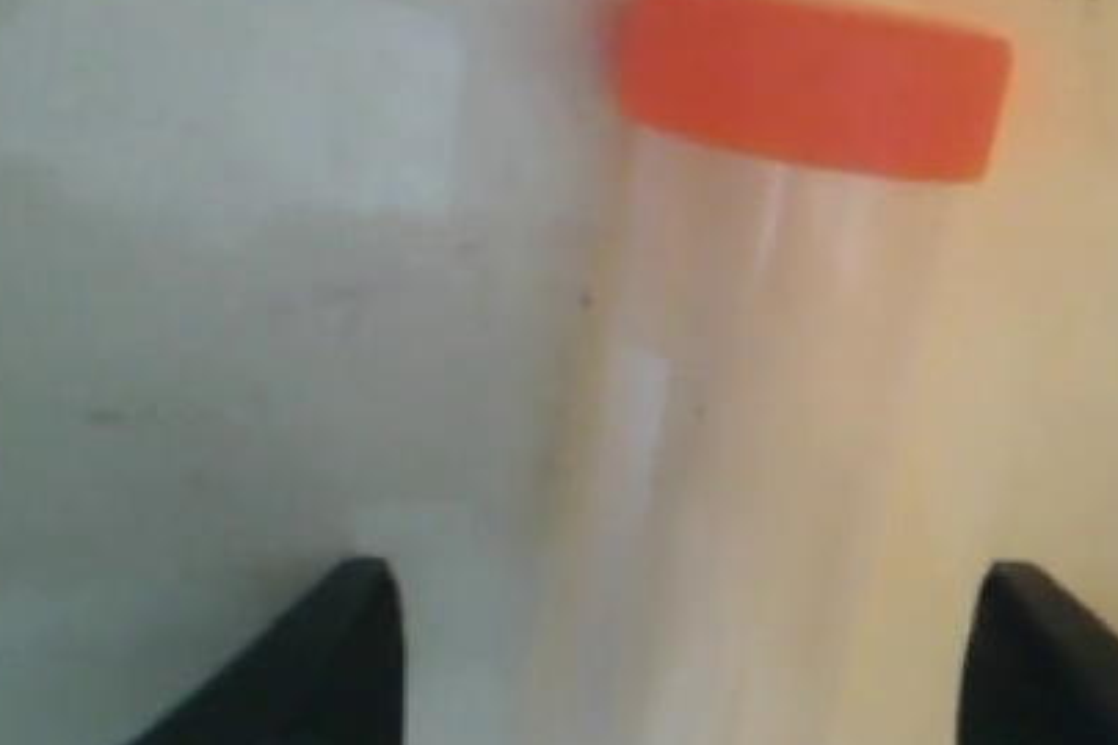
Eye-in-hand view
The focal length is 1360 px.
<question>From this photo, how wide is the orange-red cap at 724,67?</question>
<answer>About 1.4 cm</answer>
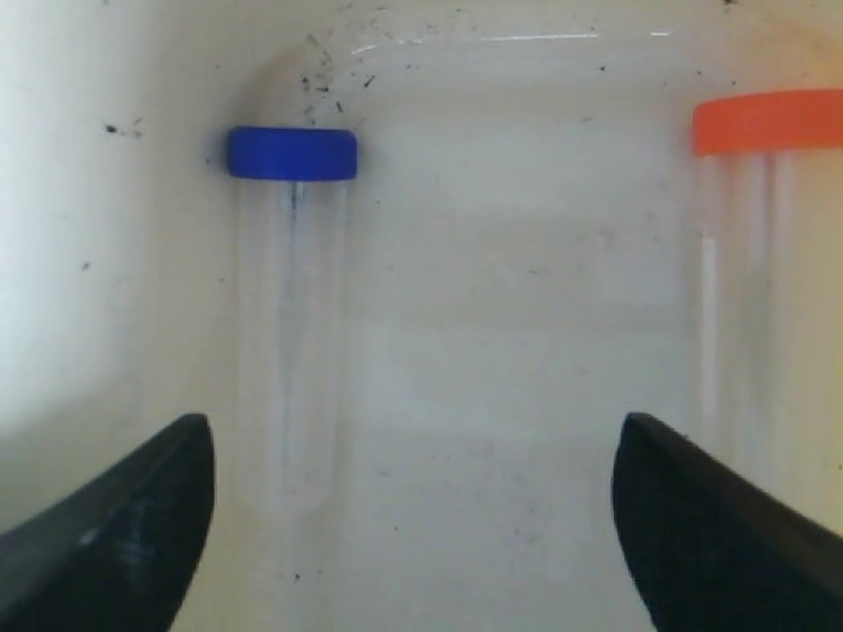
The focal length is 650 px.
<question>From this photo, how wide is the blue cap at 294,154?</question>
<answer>About 1.4 cm</answer>
